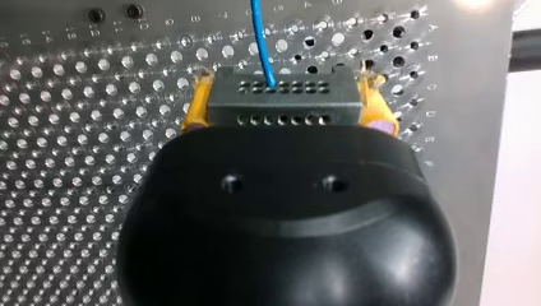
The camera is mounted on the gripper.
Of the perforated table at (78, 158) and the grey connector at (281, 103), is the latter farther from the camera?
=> No
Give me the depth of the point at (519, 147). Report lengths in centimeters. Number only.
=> 29.9
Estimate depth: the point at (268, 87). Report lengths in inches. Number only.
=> 4.3
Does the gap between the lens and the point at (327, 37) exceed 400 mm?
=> No
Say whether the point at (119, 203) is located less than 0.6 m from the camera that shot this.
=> Yes
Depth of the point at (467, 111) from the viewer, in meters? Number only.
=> 0.277
